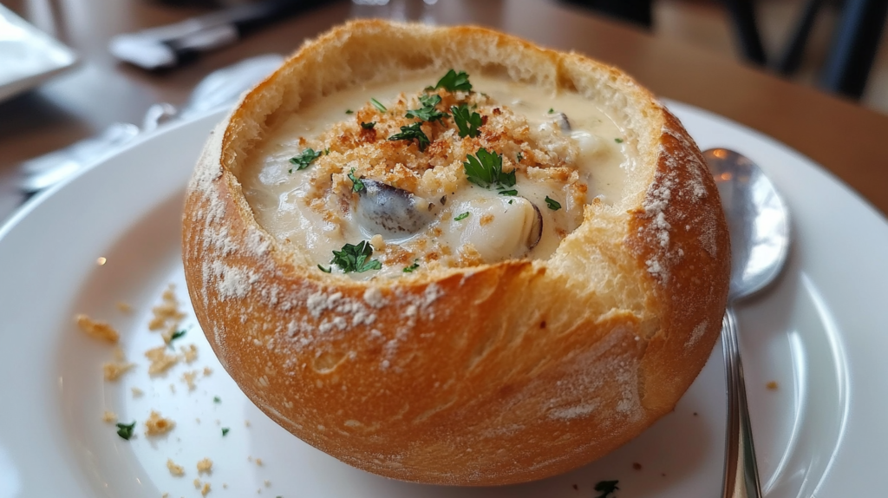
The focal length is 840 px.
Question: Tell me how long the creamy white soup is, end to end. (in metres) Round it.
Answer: I'd put the creamy white soup at 0.11 m.

